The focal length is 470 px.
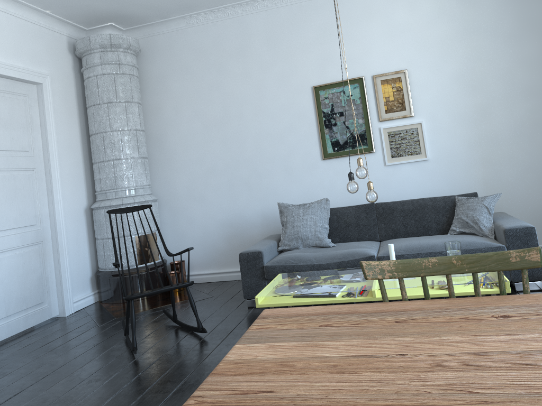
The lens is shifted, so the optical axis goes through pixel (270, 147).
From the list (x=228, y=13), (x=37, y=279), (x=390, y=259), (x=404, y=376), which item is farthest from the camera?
(x=228, y=13)

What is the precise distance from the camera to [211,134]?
17.8ft

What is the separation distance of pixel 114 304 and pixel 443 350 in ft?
14.9

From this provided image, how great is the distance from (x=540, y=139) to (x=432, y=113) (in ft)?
3.37

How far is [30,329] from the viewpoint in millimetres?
4284

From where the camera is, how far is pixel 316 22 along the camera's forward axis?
16.8ft

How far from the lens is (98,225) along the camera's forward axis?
5020 mm

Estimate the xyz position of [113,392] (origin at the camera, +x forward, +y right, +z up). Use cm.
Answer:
(265, -90, -140)

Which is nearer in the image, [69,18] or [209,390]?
[209,390]

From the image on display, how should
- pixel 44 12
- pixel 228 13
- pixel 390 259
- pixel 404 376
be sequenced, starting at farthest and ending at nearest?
pixel 228 13 > pixel 44 12 > pixel 390 259 > pixel 404 376

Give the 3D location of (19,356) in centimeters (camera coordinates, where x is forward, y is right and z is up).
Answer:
(353, -190, -159)

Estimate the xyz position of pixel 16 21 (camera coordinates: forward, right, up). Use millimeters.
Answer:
(4567, -2492, 1237)

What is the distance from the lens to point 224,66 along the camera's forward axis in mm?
5392

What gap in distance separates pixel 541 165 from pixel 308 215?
232 cm

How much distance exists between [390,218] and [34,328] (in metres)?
3.48

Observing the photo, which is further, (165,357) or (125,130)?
(125,130)

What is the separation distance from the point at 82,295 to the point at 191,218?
1390 millimetres

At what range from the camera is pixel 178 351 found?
318 cm

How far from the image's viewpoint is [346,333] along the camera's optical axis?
1.08m

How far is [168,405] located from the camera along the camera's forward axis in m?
2.40

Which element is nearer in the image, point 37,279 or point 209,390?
point 209,390

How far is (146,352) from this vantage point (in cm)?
324

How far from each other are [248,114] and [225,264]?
1.74 meters
